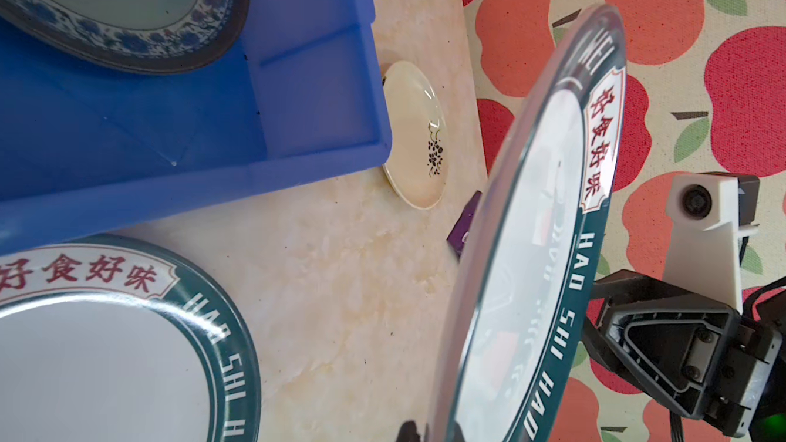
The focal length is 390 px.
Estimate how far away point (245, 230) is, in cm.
25.9
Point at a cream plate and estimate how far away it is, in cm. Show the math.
Position in the image: (414, 166)
Opposite edges: (415, 65), (415, 206)
Span in pixels = 206 - 65 = 141 px
True span ~ 14.9 cm
Distance from the camera = focal length * true span / span in pixels = 390 * 14.9 / 141 = 41.2 cm
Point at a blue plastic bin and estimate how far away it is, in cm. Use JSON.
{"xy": [31, 147], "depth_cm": 16.6}
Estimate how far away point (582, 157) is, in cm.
16.4
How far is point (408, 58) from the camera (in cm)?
46.8
